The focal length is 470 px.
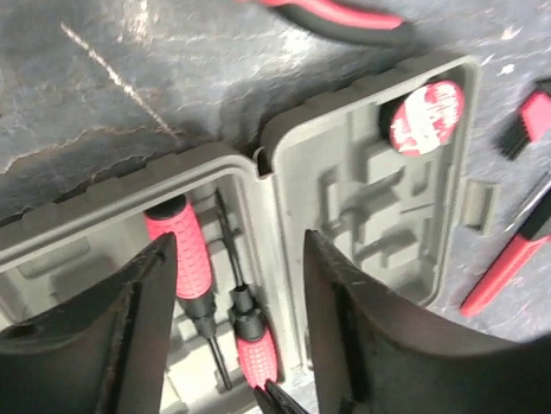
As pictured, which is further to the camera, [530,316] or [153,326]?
[530,316]

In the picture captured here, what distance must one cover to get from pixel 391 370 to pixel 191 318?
191 millimetres

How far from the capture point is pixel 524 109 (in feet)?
1.035

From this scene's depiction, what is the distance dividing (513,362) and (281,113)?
18.9 centimetres

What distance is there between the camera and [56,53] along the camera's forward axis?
6.13 inches

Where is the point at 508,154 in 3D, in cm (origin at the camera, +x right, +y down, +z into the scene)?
(16.4, -3.7, 33.6)

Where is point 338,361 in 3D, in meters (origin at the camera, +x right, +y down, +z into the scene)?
(0.013, 0.031, 0.097)

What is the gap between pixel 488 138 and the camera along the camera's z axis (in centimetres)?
31.9

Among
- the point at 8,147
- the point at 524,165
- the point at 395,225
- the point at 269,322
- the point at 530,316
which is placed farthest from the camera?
the point at 530,316

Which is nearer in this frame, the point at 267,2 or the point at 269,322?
the point at 267,2

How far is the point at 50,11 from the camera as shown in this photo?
147 mm

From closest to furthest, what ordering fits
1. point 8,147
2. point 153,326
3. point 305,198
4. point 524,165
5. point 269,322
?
point 153,326
point 8,147
point 305,198
point 269,322
point 524,165

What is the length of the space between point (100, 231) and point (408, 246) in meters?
0.192

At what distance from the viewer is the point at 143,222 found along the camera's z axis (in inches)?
8.23

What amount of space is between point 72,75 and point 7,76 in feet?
0.071

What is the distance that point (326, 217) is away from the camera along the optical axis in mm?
264

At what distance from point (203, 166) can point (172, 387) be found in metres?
0.150

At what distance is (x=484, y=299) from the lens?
1.457ft

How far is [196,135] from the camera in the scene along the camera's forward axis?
203 mm

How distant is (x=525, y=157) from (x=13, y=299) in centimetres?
35.1

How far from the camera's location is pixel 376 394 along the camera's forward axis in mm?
70

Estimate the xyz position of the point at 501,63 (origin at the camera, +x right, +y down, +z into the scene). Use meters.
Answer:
(0.136, -0.086, 0.282)

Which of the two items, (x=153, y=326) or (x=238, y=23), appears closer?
(x=153, y=326)
